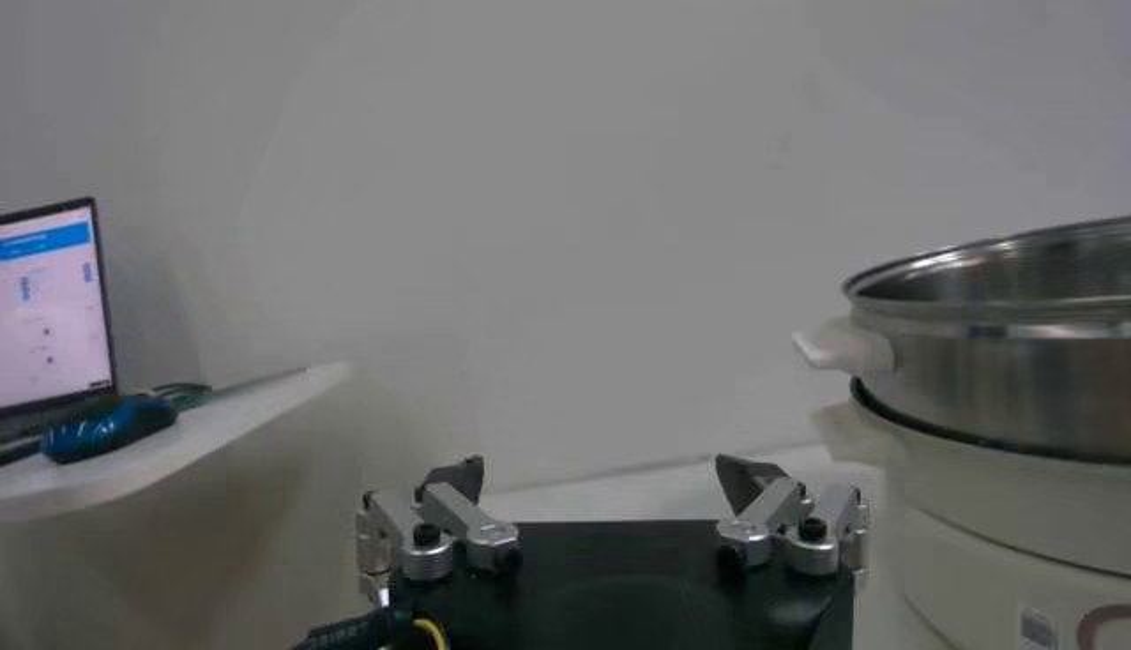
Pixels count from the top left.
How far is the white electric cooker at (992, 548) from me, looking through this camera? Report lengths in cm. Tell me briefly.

Approximately 29.3 centimeters.

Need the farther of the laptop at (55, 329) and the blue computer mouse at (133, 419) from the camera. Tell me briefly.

The laptop.

